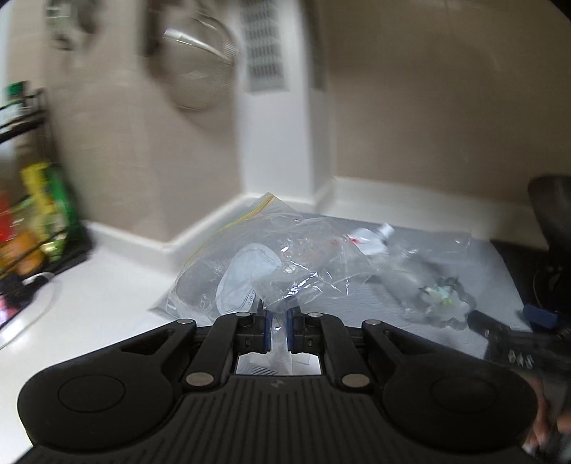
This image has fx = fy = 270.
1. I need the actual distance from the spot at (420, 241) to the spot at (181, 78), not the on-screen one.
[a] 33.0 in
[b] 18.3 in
b
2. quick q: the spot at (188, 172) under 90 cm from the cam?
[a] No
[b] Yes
b
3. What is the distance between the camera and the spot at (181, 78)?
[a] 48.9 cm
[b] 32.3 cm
b
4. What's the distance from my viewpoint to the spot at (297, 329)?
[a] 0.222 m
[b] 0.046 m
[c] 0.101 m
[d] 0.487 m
c
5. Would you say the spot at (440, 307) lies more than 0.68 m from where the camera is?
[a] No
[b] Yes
a
